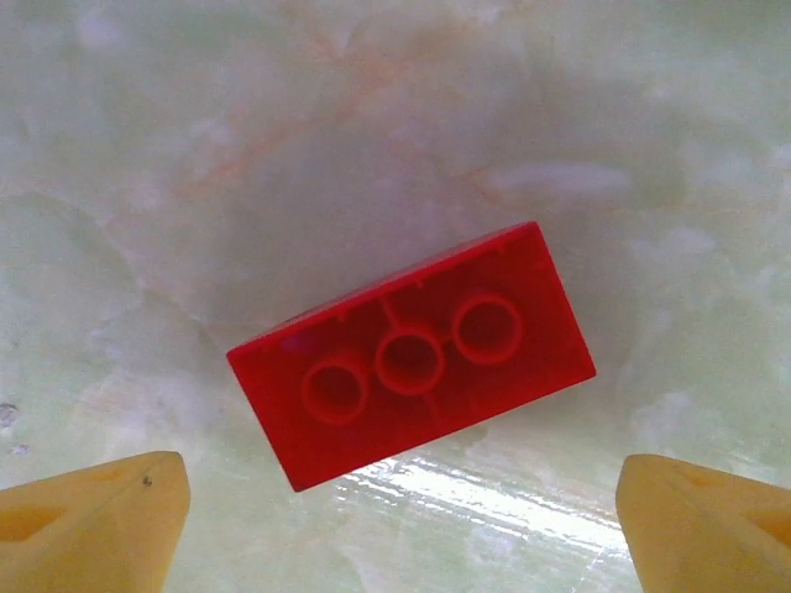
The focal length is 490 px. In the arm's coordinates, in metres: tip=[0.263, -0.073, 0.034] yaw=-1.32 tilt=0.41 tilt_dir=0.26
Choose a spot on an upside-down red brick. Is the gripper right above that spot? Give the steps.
Upside-down red brick: pixel (414, 356)
Going straight down, the gripper lands at: (401, 445)
Error right in the picture ≈ 0.003 m
Error up in the picture ≈ 0.018 m
Picture right, in the arm's axes = (cos(yaw), sin(yaw)) = (cos(-1.32), sin(-1.32)) = (0.248, -0.969)
Picture up, in the arm's axes = (-sin(yaw), cos(yaw)) = (0.969, 0.248)
Move = error right × picture right + error up × picture up = 0.003 × (0.248, -0.969) + 0.018 × (0.969, 0.248) = (0.018, 0.002) m
Goal = tip + move = (0.263, -0.073) + (0.018, 0.002) = (0.281, -0.071) m
Length of the move = √(0.018² + 0.002²) = 0.018 m
Lined up (within 0.02 m)? 0.018 < 0.02, so yes
